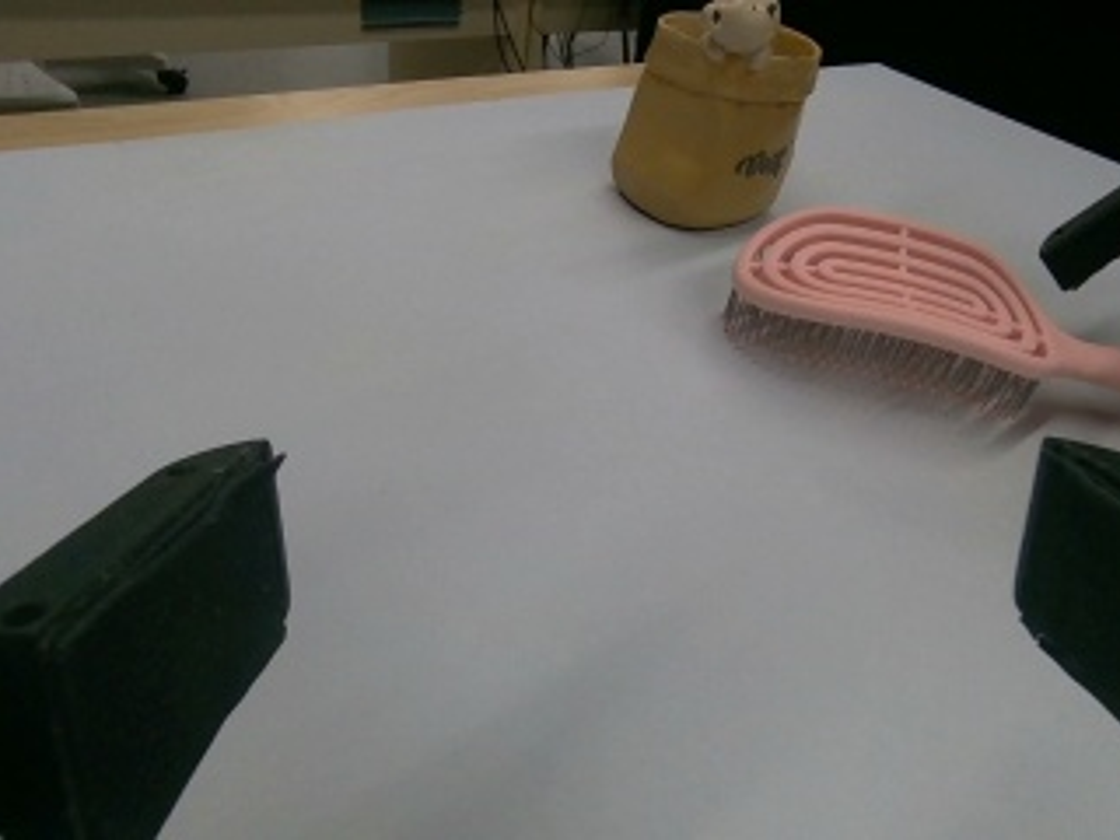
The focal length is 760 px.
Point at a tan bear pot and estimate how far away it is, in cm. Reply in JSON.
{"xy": [701, 159], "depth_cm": 32.8}
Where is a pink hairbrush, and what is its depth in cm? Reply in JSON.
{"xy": [873, 292], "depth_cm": 27.3}
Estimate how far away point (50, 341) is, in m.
0.231
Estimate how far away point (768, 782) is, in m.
0.159
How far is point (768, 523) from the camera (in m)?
0.217
